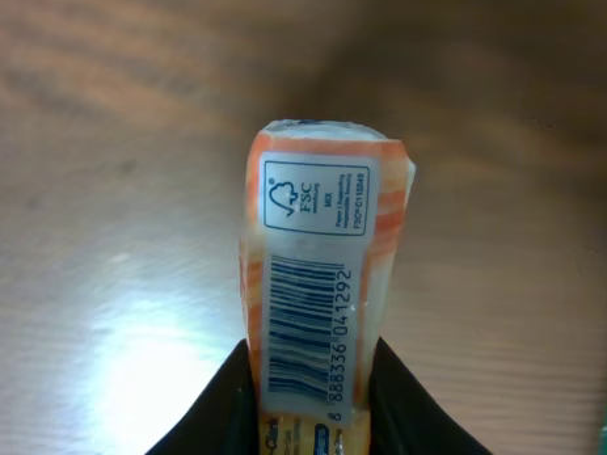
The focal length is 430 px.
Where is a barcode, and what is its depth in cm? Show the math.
Location: (302, 278)
Endpoints: (269, 325), (330, 331)
Apparent size = √((330 - 269)² + (331 - 325)²) = 61 px
Real size ≈ 1.0 cm
Depth = focal length × real size / apparent size = 430 × 1.0 / 61 = 7.0 cm
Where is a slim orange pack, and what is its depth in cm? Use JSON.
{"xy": [328, 172], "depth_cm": 6.6}
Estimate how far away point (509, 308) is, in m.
0.18
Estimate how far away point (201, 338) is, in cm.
17.0
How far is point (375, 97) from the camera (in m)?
0.17
